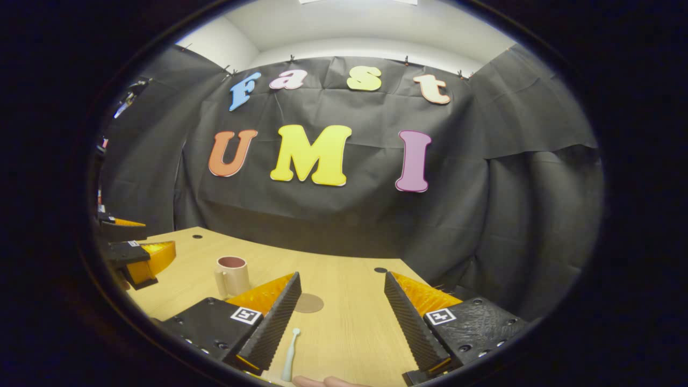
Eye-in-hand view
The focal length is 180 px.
Q: Work out how far the coaster @ (308, 303) is from the camera's viewpoint. I need it in meters.
A: 0.355 metres
Q: Hey, which is nearer the camera, pixel (322, 264) or pixel (277, 196)?
A: pixel (322, 264)
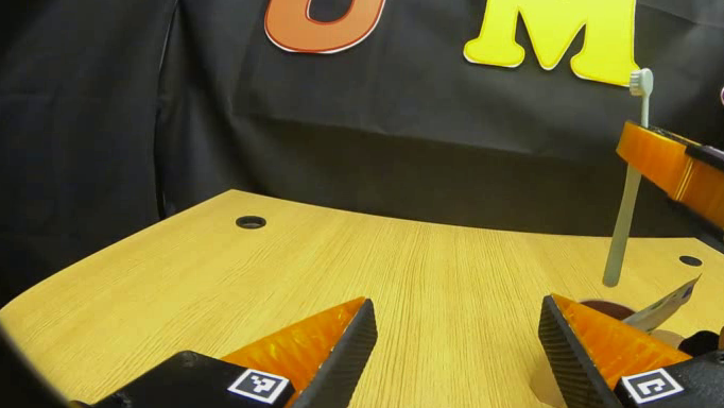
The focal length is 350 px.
Q: Work out how far pixel (346, 145) is from the camera's viewpoint. I need it in meters.
A: 0.589 metres
Q: Hey, which is nearer the camera, pixel (497, 257) or the desktop @ (426, 285)?
A: the desktop @ (426, 285)
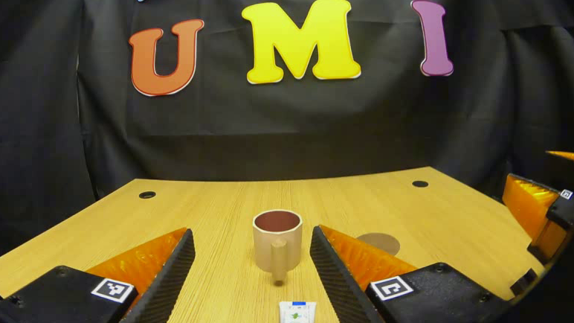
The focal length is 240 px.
Q: Work out how far pixel (319, 189) is from the camera's viewpoint. I need it in meters.
A: 0.649 metres
Q: Hey, which is nearer the camera, the beige cup @ (276, 245) or the desk @ (229, 212)?
A: the beige cup
